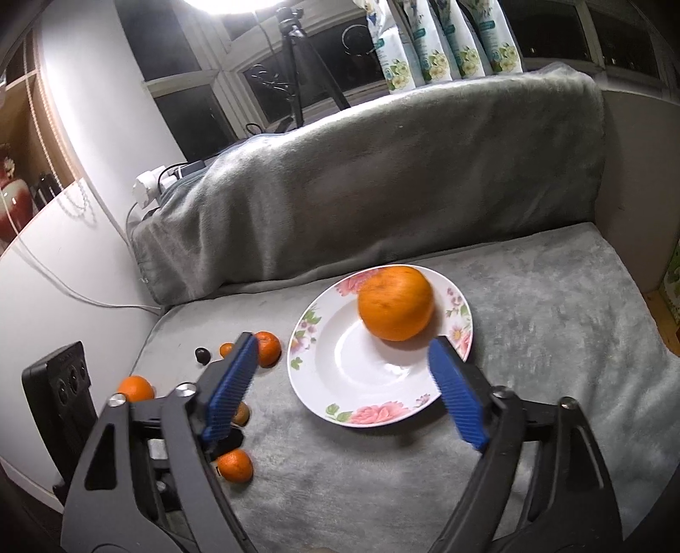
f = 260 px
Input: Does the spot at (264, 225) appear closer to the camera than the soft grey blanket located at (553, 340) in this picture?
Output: nope
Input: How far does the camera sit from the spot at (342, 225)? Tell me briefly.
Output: About 32.6 cm from the camera.
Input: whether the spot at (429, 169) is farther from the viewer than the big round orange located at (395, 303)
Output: yep
